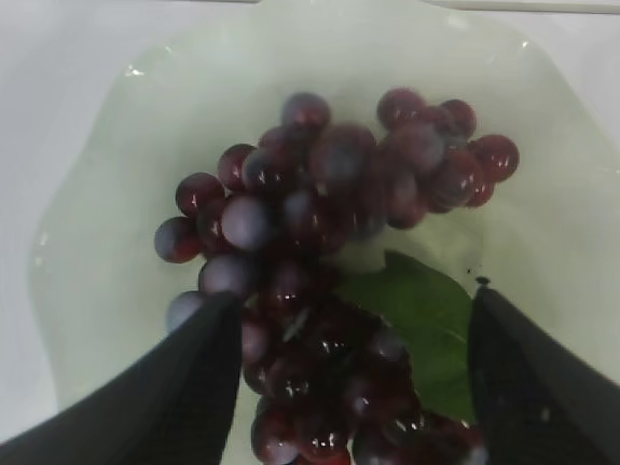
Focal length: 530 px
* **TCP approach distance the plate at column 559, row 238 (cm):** 11
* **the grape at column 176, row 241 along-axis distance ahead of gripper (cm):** 7
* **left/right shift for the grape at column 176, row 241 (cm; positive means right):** -6
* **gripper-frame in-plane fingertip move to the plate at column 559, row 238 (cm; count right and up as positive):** +9, -3
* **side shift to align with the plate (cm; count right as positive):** +9
